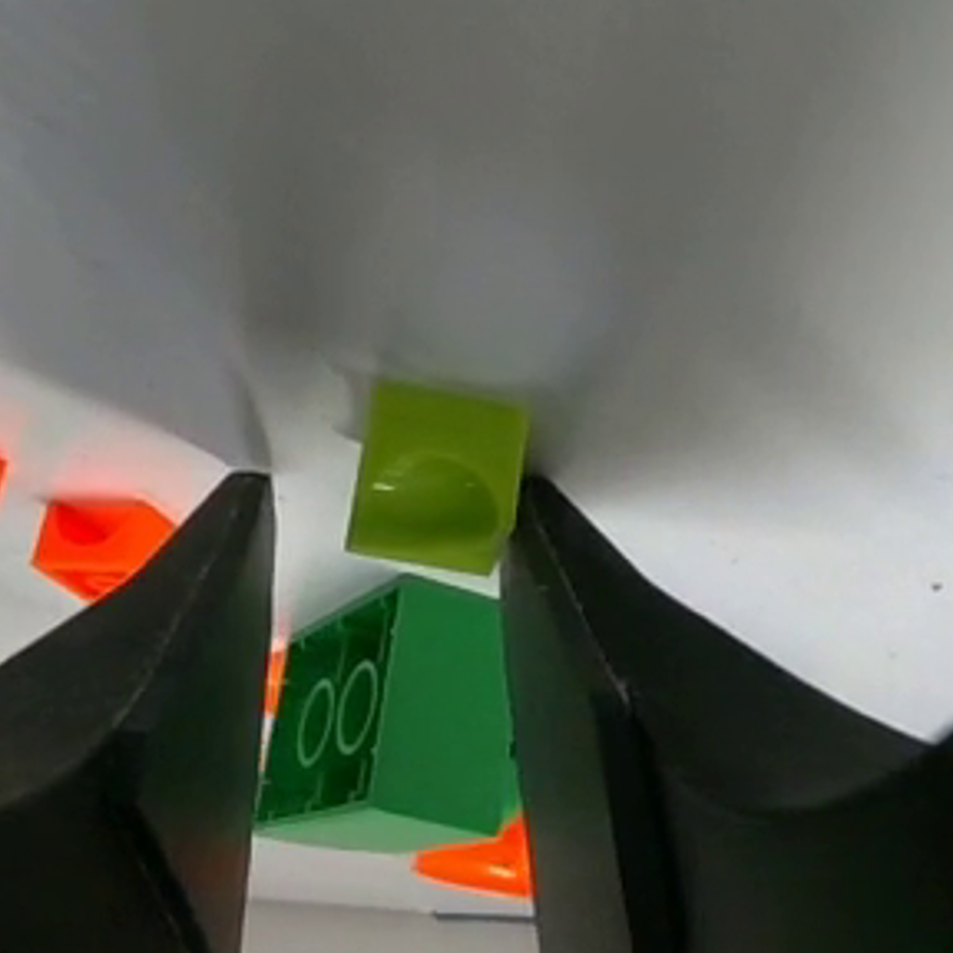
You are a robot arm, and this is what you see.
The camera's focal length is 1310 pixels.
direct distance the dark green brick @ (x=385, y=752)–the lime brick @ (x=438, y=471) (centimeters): 6
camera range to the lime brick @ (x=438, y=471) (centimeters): 13
